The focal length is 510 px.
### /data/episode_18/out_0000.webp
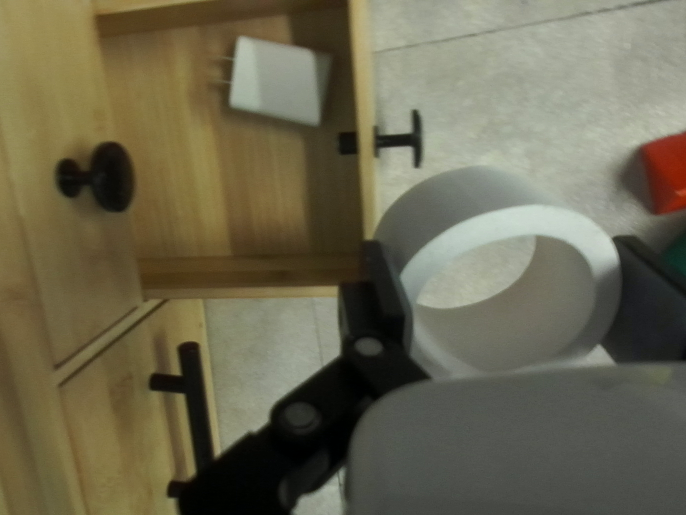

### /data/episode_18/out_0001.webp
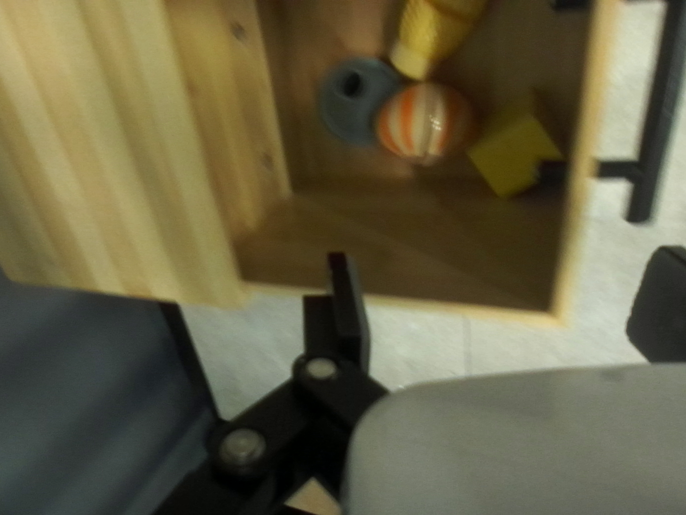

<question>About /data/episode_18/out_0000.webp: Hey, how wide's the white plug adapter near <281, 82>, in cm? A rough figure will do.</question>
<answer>5</answer>
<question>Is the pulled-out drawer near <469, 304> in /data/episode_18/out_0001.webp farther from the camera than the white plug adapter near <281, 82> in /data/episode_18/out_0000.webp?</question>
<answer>No.</answer>
